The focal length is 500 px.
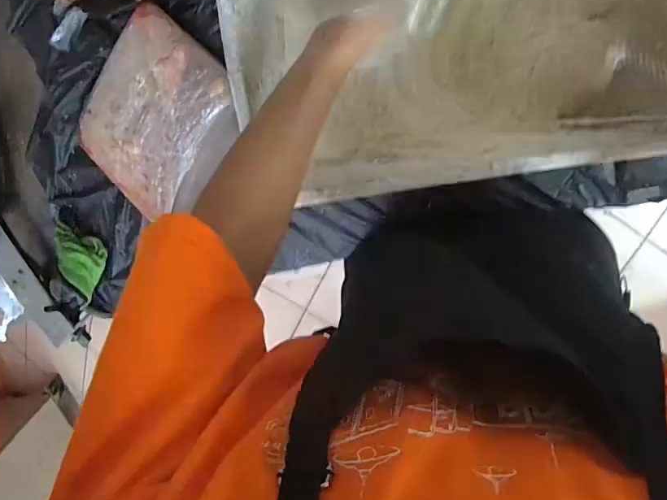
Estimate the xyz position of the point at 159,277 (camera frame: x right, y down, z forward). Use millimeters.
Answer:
(-103, 16, 281)

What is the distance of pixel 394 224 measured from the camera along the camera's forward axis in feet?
1.973

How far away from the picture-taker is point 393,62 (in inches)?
21.44

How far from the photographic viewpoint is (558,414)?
0.242 m

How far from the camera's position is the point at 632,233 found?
4.238 ft

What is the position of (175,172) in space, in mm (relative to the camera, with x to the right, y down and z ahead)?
(-215, -99, 643)

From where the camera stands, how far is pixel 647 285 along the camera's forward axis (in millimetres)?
1306

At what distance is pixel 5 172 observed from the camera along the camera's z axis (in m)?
0.765

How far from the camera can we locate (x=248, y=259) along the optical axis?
0.361 meters

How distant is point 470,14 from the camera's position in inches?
19.14

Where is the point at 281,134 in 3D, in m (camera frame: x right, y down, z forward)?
(-0.042, -0.086, 0.375)

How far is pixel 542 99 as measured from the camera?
0.474 meters
